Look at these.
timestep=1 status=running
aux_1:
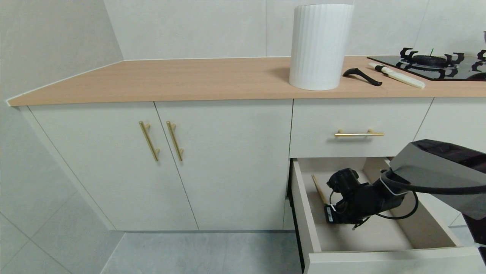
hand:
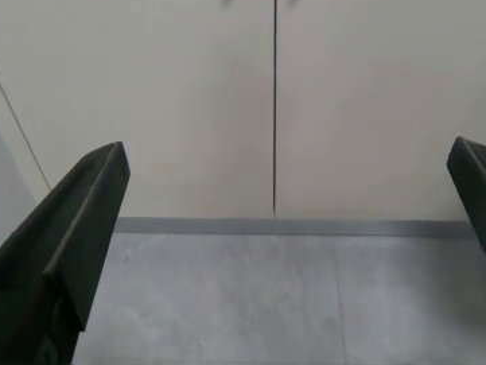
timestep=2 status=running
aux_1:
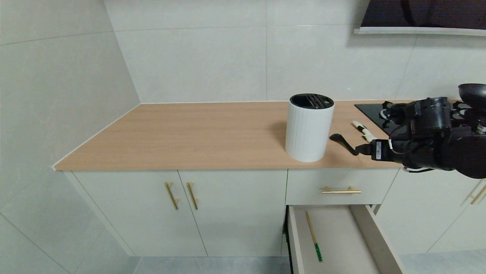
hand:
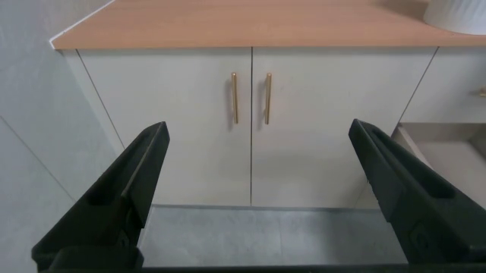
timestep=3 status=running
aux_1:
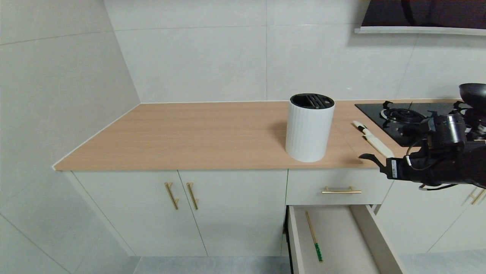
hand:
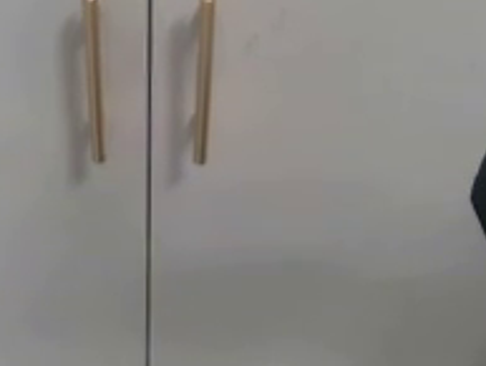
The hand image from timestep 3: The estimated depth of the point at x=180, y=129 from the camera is 0.66 m.
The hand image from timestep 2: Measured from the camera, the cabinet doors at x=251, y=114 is 0.66 m away.
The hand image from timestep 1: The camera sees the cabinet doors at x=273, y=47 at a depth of 0.57 m.
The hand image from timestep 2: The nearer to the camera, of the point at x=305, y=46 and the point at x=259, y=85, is the point at x=305, y=46.
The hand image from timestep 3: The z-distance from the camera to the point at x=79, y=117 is 0.64 m.
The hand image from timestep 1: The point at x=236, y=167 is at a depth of 0.73 m.
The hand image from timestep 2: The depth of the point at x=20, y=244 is 0.47 m.
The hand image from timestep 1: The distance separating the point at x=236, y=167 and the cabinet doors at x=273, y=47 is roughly 0.22 m.
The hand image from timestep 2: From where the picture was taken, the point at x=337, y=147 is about 0.74 m away.
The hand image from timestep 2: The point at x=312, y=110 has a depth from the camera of 0.65 m.
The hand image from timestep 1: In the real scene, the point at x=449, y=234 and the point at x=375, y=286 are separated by 0.20 m, point to point.
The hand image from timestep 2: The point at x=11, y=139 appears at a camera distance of 0.46 m.
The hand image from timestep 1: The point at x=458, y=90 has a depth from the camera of 0.60 m.
